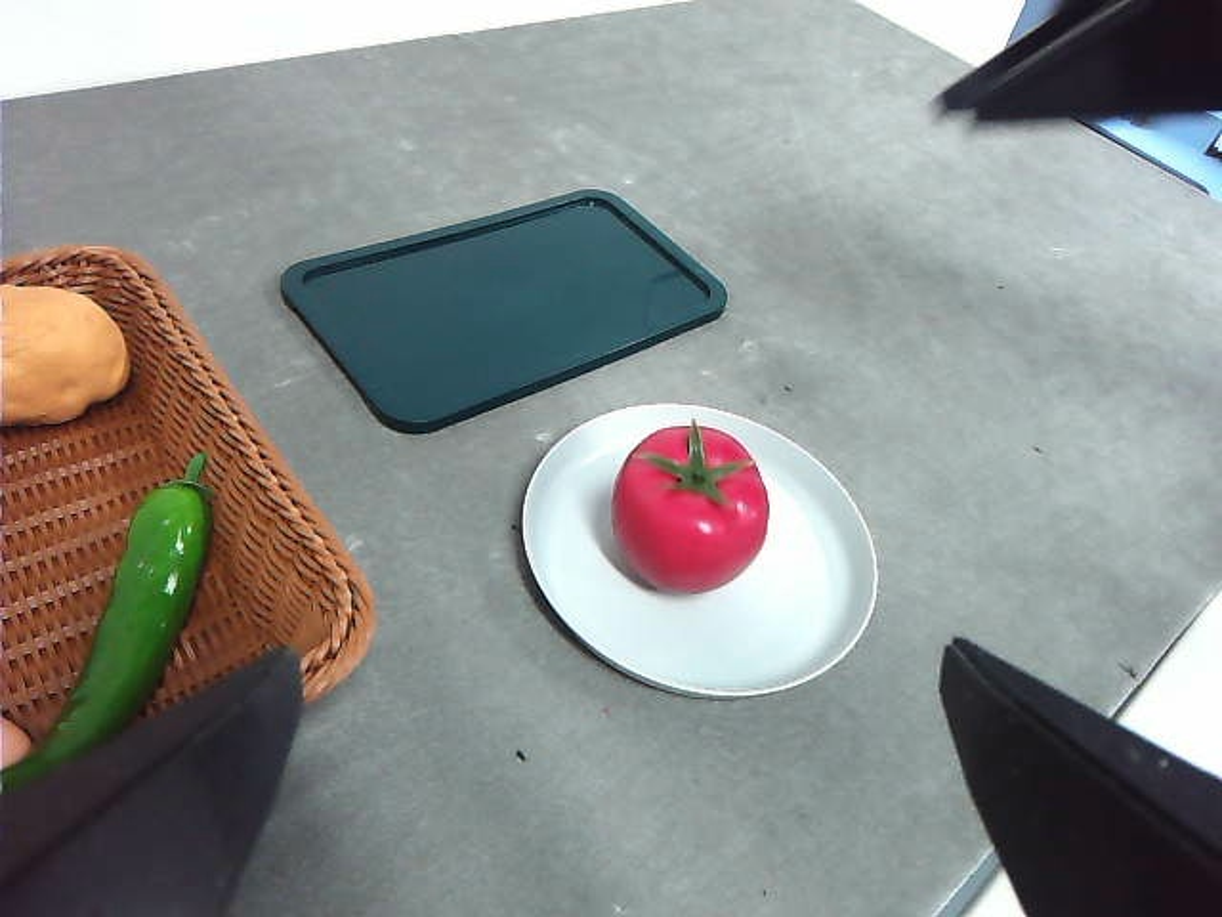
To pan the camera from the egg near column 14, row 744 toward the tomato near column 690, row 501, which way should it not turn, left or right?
Left
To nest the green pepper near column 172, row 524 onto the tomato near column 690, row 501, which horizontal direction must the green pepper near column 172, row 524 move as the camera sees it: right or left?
Right
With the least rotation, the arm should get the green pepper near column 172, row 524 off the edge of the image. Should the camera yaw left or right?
Right
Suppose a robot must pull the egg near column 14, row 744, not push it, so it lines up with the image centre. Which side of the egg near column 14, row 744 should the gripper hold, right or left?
Right
